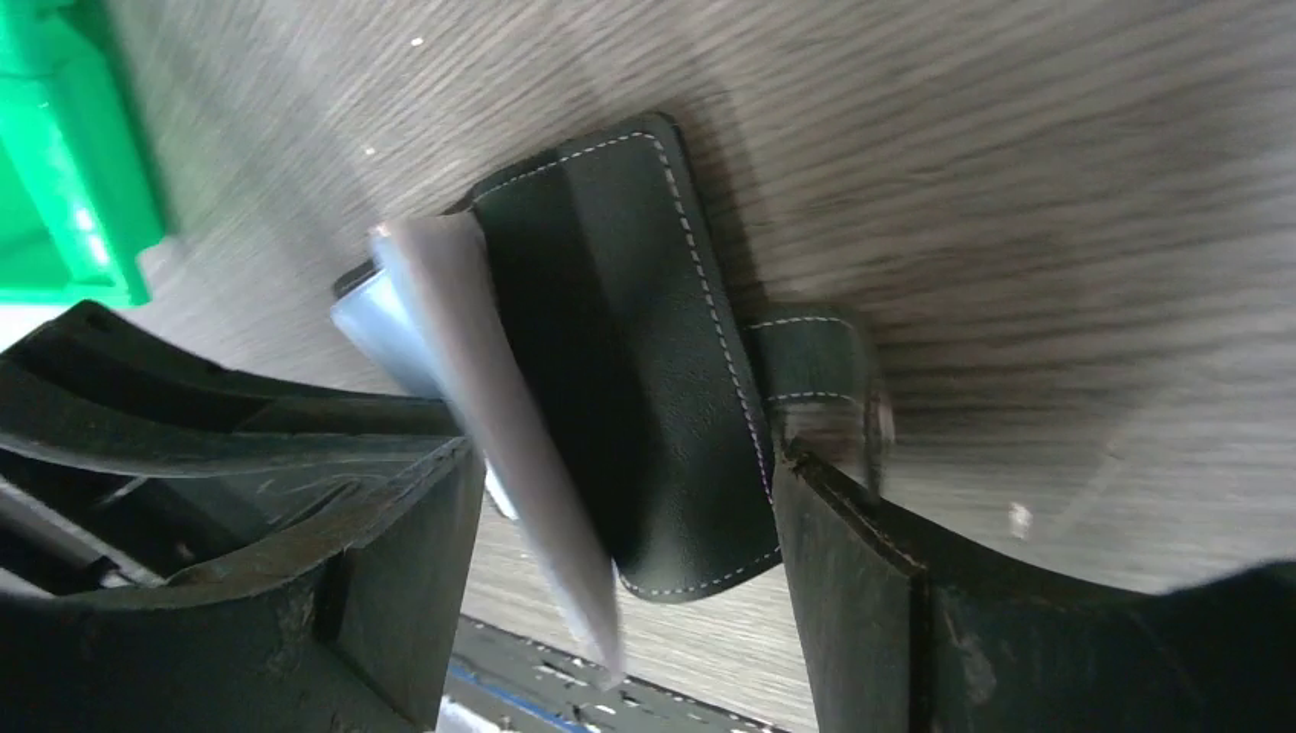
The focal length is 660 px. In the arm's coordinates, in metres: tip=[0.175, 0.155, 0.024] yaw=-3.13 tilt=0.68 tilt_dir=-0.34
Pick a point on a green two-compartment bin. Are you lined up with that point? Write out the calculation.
Green two-compartment bin: at (78, 206)
Spot straight below the gripper: (630, 451)
Offset right in the picture ≈ -0.277 m
Offset up in the picture ≈ -0.007 m, after correcting for the viewing angle (in raw pixels, the point is above the landing spot)
Picture right, in the arm's axes = (cos(yaw), sin(yaw)) = (cos(-3.13), sin(-3.13)) = (-1.000, -0.012)
Picture up, in the arm's axes = (-sin(yaw), cos(yaw)) = (0.012, -1.000)
Move = offset right * picture right + offset up * picture up = -0.277 * (-1.000, -0.012) + (-0.007) * (0.012, -1.000) = (0.277, 0.010) m
New position = tip + move = (0.175, 0.155) + (0.277, 0.010) = (0.452, 0.165) m
Length of the move = sqrt(0.277^2 + 0.010^2) = 0.277 m
Lined up (within 0.02 m)? 0.277 >= 0.02, so no
